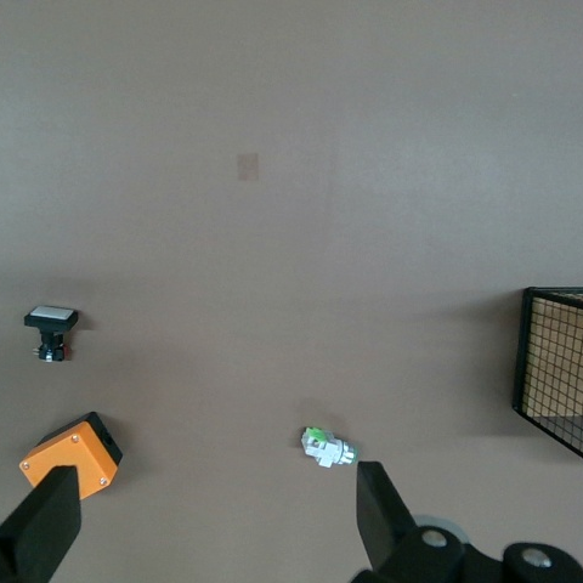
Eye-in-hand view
left/right distance from the fingertips to the orange box at <73, 454>
Use mm. Just the number. Use signs: + is right.
-185
Given the gripper's current pointing direction, how far ahead of the fingertips is the orange box at <73, 454>, in mm? Just the number.
340
